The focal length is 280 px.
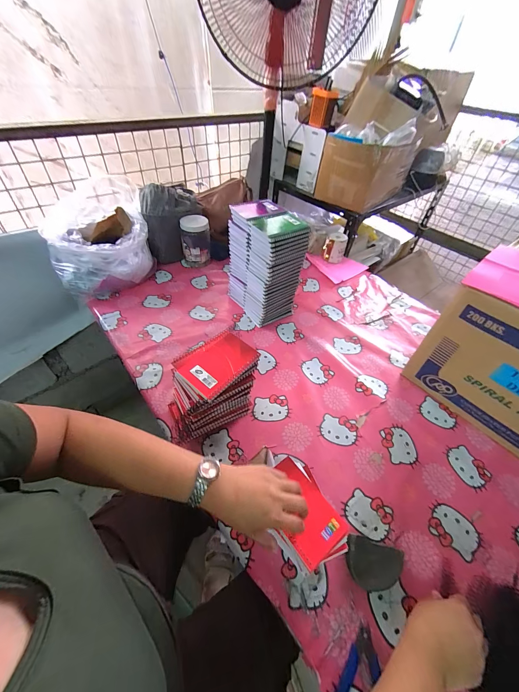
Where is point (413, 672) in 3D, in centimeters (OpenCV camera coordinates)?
(16.8, 35.7, 30.1)

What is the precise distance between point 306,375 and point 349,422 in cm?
15.5

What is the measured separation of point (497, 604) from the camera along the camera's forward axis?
417 millimetres

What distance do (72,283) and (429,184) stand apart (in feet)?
5.034

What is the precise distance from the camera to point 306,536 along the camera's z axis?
1.283ft

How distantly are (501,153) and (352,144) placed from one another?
90.2 centimetres

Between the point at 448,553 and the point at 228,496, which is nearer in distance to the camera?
the point at 228,496

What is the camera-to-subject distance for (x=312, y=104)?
102.5 centimetres

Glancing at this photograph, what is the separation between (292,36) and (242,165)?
0.474 m

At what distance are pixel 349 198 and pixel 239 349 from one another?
87.8 centimetres

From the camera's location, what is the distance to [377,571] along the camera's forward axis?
43.6 centimetres

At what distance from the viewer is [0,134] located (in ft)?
2.221

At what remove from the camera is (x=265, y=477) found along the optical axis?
14.54 inches

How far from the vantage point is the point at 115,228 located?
941 millimetres

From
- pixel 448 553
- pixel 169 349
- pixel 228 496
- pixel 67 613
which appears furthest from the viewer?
pixel 169 349

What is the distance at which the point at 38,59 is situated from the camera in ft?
3.910

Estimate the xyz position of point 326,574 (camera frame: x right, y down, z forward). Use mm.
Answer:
(107, 366, 441)

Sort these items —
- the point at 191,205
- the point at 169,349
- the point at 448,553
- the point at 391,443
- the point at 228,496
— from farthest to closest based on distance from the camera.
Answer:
the point at 191,205, the point at 169,349, the point at 391,443, the point at 448,553, the point at 228,496

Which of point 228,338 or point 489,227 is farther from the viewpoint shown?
point 489,227

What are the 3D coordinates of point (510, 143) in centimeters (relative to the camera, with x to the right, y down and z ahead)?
(112.2, -90.5, 123.6)

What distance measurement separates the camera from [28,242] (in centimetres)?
82.9

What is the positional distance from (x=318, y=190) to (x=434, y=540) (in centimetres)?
117.7

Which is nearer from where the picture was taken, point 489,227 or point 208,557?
point 208,557
